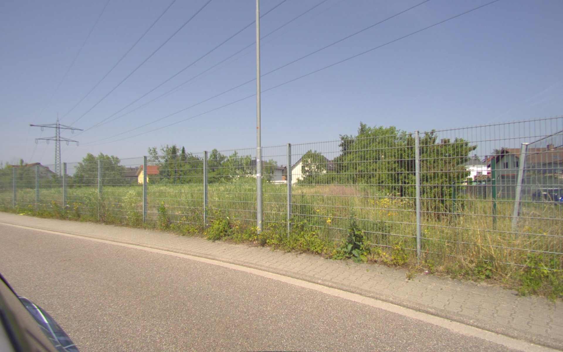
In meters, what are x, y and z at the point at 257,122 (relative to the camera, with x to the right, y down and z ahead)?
(-0.44, -1.10, 6.35)

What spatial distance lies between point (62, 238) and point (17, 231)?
2.63 m

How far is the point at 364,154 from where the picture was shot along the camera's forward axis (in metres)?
28.2

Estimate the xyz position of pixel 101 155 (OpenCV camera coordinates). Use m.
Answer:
(-38.27, -4.22, 63.91)

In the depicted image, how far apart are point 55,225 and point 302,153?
886 cm

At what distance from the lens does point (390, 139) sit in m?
28.2

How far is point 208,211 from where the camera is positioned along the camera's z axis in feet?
24.3

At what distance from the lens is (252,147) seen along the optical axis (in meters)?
6.57

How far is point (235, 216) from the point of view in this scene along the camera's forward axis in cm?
741

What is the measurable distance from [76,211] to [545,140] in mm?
13139

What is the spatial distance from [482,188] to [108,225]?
967 centimetres

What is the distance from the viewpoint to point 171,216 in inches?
362

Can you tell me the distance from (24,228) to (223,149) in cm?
727

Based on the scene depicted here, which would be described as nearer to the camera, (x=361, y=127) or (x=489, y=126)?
(x=489, y=126)

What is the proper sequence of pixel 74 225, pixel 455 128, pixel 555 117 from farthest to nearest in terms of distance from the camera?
pixel 74 225 → pixel 455 128 → pixel 555 117

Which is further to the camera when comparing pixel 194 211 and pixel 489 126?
pixel 194 211

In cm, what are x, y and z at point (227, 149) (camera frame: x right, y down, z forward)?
(-119, -60, 703)

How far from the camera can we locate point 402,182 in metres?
12.4

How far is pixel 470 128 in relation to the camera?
4.04 metres

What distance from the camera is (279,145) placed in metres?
6.21

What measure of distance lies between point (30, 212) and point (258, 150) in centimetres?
1236

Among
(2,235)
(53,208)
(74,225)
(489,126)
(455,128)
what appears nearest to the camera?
(489,126)

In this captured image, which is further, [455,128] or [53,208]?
[53,208]
